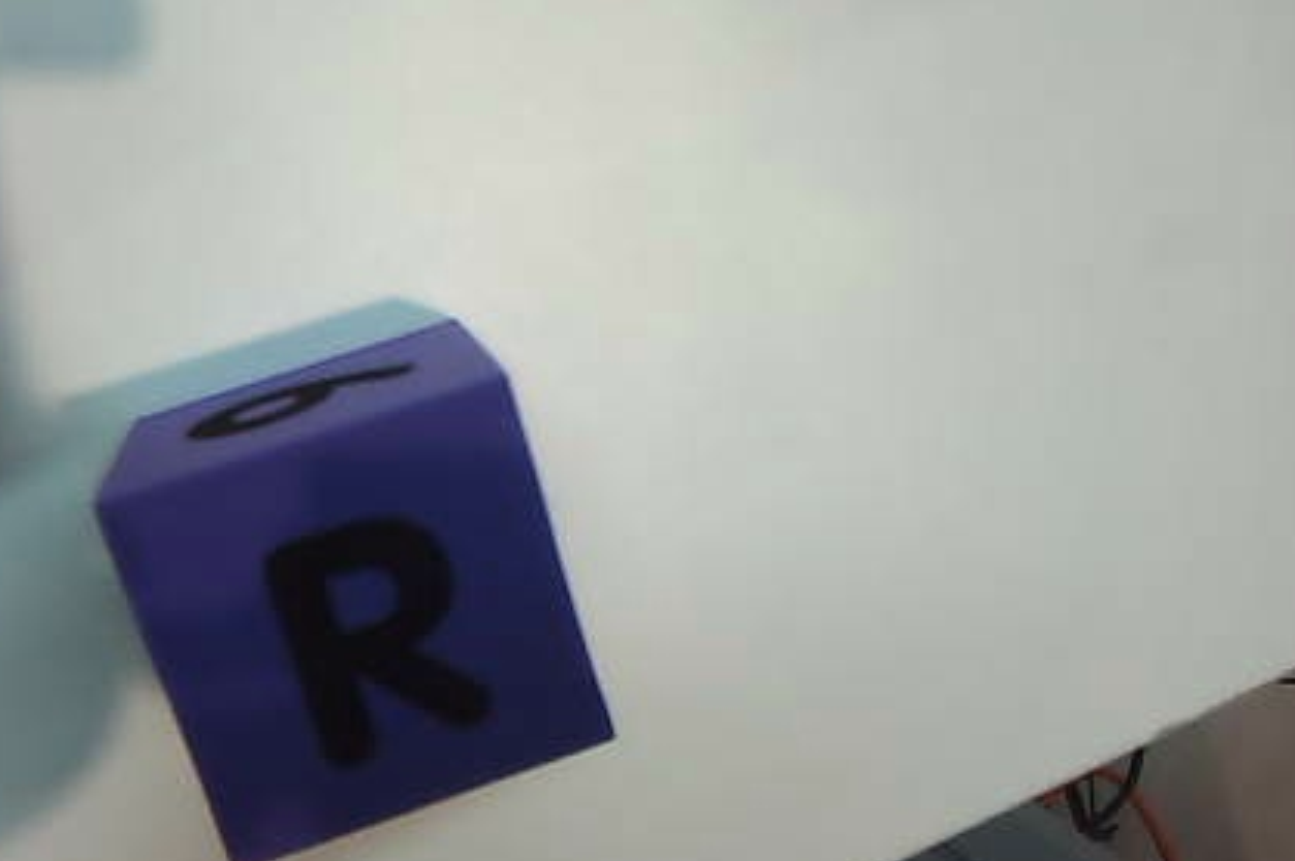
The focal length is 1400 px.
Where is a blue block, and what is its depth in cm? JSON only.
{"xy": [329, 537], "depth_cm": 16.7}
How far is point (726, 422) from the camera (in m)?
0.228
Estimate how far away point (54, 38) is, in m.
0.200
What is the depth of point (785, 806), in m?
0.243
